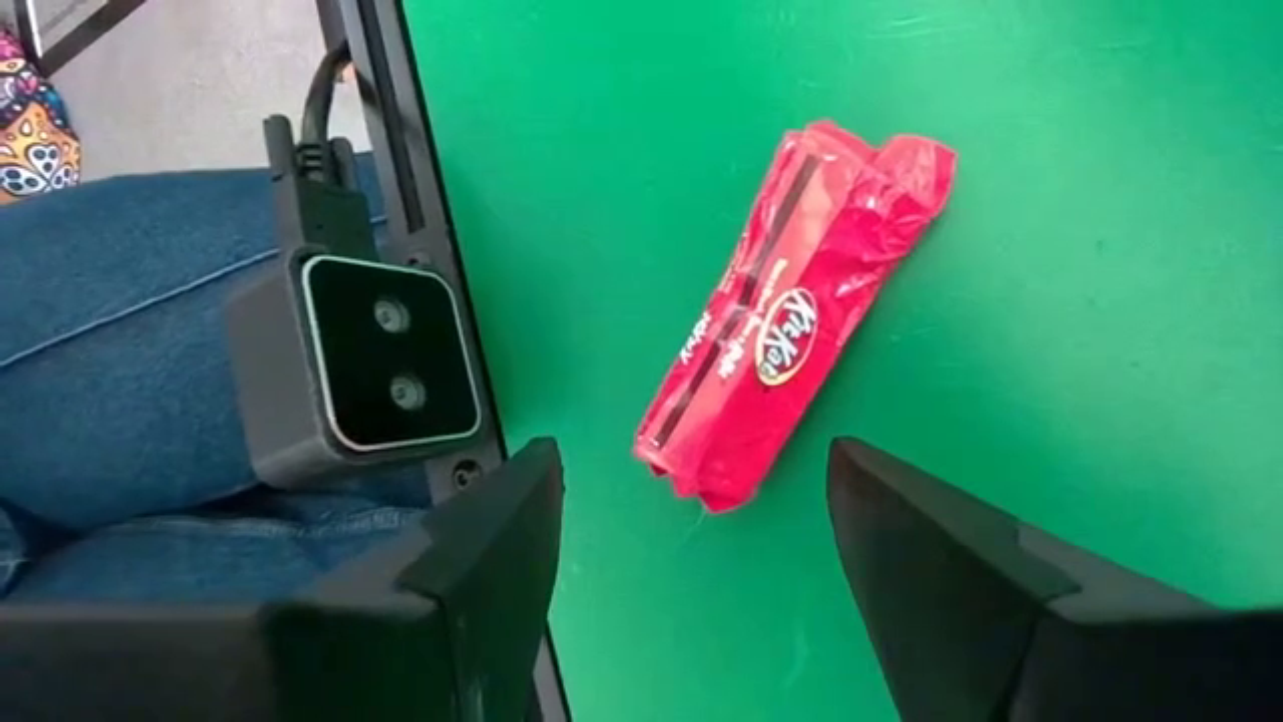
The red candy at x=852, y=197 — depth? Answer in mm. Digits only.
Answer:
125
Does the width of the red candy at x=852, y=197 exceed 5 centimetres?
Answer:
nope
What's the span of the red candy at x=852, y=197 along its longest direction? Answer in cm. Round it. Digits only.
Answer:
8
